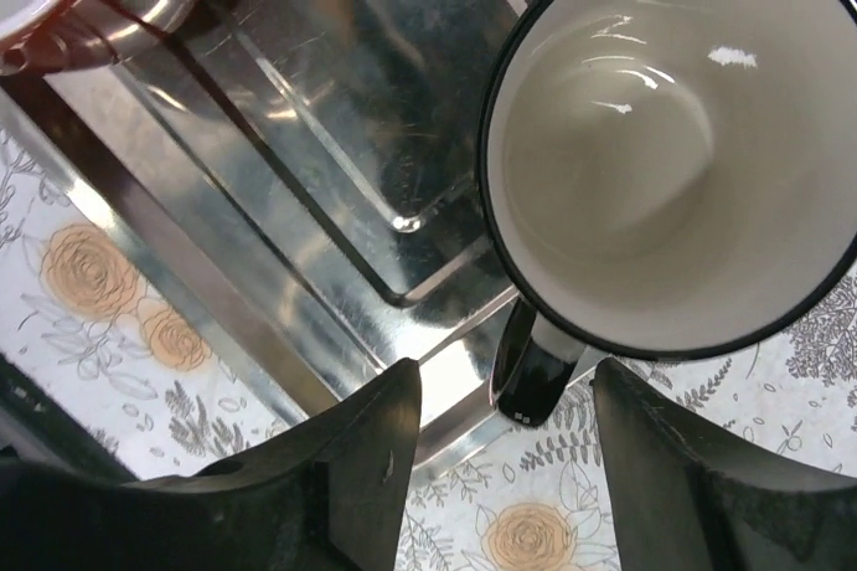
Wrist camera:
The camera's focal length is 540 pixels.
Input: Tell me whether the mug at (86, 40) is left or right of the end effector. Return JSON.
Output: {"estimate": "left"}
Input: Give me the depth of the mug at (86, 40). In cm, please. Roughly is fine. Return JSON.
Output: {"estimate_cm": 16}
